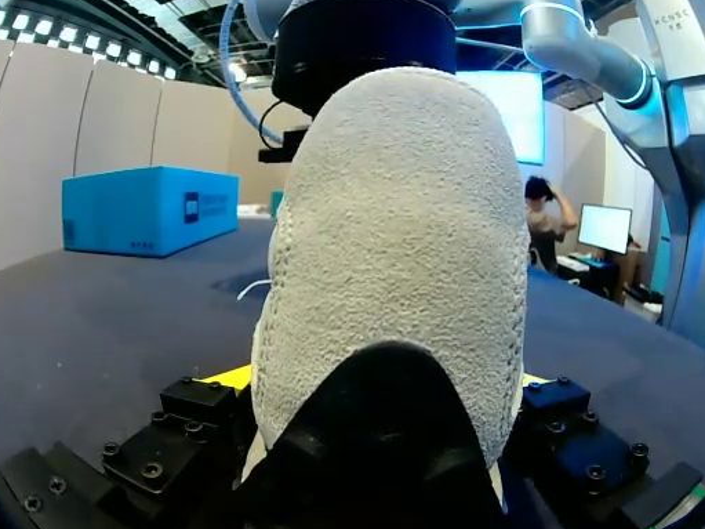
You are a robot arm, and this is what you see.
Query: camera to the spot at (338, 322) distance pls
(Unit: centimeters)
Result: 6.9 cm
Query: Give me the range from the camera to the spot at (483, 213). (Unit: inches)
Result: 2.7 in
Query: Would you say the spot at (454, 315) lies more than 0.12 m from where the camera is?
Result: No
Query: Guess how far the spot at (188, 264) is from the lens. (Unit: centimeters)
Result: 36.9 cm
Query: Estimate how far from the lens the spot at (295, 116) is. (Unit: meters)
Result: 2.341 m
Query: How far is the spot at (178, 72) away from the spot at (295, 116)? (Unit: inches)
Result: 170.0 in
